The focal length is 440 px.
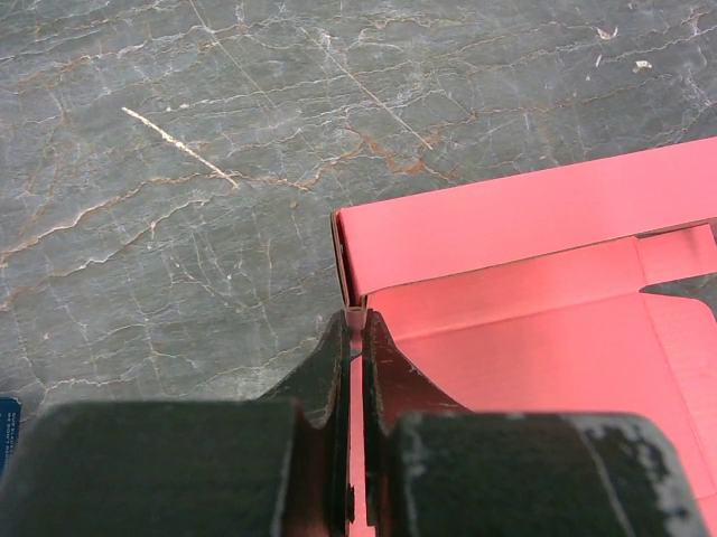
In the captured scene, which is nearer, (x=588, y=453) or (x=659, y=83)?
(x=588, y=453)

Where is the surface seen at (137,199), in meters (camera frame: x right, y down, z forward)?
(-0.099, -0.030, 0.189)

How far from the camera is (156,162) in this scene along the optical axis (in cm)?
19.5

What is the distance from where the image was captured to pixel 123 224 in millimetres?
186

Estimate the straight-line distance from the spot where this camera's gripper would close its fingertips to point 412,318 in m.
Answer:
0.031

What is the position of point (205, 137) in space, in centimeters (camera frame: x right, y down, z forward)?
(-7.3, -6.0, 19.9)

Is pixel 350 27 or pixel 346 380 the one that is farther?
pixel 350 27

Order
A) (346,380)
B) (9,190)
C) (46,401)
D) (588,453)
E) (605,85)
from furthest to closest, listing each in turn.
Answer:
(605,85) → (9,190) → (46,401) → (346,380) → (588,453)

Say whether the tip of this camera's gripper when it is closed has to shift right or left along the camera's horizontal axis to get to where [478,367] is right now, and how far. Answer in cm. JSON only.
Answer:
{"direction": "right", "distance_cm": 4.6}

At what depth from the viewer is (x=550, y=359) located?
17.2 cm

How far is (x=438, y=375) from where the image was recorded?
0.170 meters

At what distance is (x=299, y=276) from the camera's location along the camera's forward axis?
0.182 metres

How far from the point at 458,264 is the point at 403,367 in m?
0.027

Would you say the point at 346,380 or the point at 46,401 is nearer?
the point at 346,380

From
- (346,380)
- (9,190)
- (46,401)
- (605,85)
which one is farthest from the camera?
(605,85)

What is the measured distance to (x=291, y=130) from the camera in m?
0.202

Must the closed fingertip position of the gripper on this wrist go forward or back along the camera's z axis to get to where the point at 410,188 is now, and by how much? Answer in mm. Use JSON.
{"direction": "forward", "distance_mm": 47}

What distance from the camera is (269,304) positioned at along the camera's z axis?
179 mm

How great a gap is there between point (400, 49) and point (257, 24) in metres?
0.073

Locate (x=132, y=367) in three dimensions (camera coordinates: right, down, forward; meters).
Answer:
(-0.090, 0.038, 0.169)

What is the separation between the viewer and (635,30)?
0.227 meters

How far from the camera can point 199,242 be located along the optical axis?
0.607ft

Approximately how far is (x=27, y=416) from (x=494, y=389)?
17.7cm

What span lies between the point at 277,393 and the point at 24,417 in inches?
5.49

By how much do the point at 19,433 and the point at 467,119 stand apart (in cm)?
22.5

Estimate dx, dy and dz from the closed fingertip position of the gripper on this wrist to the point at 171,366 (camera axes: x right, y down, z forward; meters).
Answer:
(-0.073, 0.018, 0.021)

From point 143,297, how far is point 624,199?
171 mm
